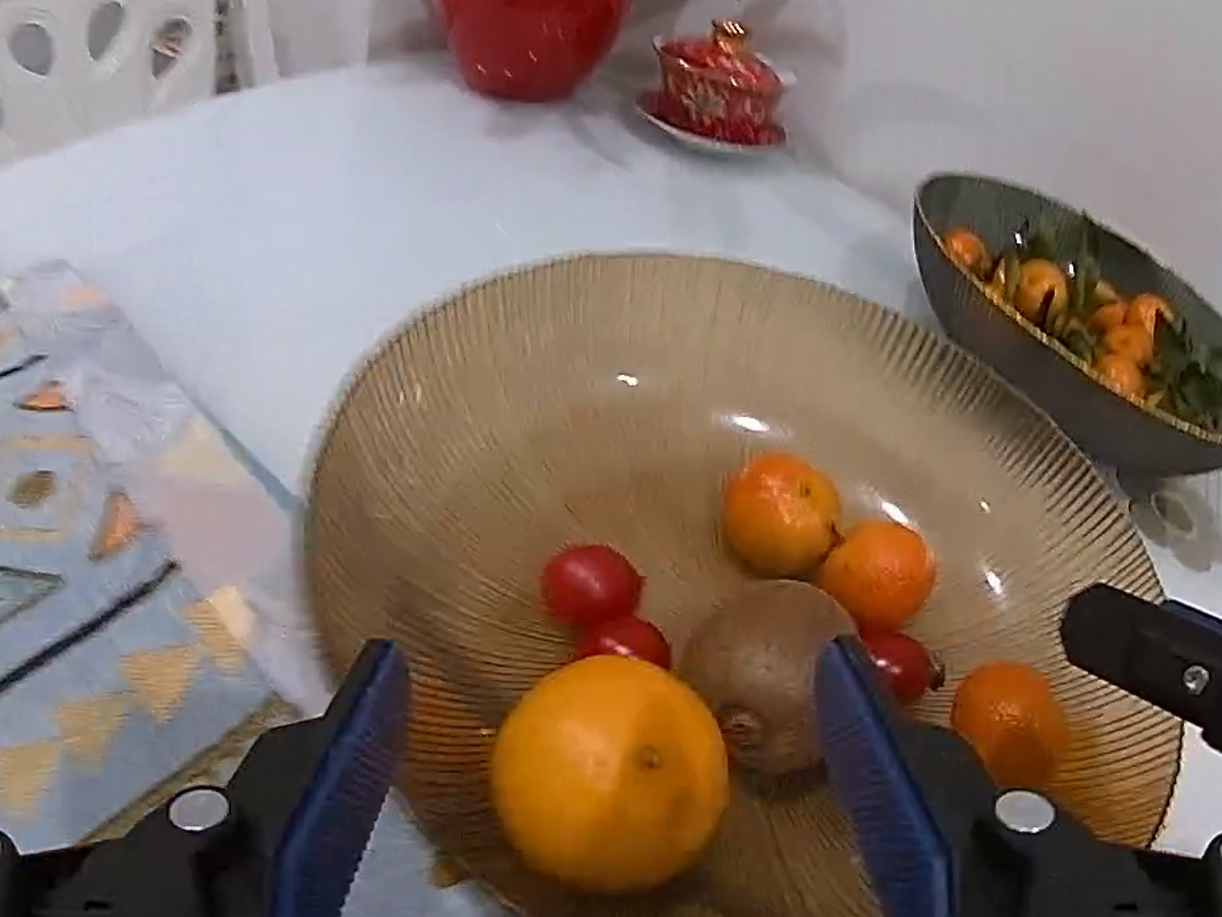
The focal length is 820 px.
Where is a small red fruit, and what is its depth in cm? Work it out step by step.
Location: (588, 584)
Opposite edges: (542, 596), (637, 571)
Size in pixels = sqrt((637 - 542)^2 + (596 - 571)^2) = 98 px
True size ≈ 3.1 cm
Distance from the camera = focal length * true size / size in pixels = 820 * 3.1 / 98 = 25.9 cm
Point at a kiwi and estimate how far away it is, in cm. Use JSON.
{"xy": [749, 662], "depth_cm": 21.6}
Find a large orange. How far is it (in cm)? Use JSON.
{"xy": [609, 774], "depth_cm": 15.9}
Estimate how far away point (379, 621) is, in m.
0.200
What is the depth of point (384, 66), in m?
0.628
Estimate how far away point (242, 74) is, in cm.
61.0
